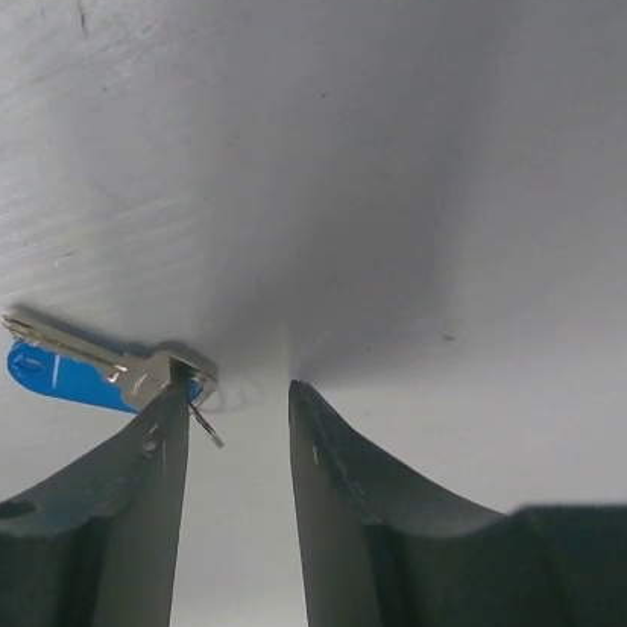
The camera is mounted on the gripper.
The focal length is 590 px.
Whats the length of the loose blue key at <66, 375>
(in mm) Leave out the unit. 30
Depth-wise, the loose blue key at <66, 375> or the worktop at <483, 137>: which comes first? worktop
